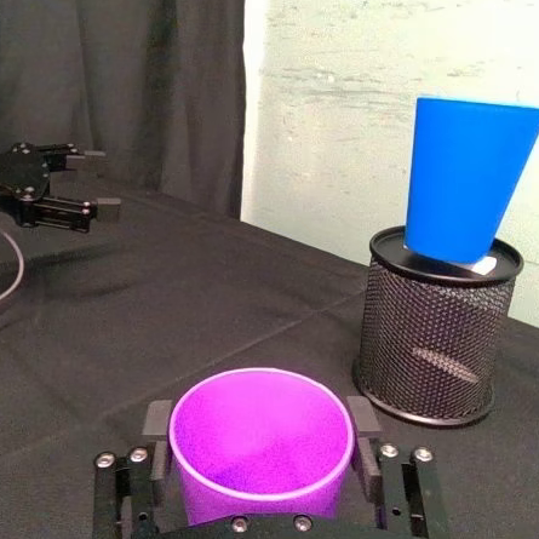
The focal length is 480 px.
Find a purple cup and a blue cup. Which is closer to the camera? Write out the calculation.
Purple cup: at (263, 441), depth ≈ 16.9 cm
Blue cup: at (472, 148), depth ≈ 21.8 cm
Compare the depths: 16.9 < 21.8
Answer: purple cup
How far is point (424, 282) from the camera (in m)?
0.25
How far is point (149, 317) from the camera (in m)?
0.40
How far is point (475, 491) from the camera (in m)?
0.24
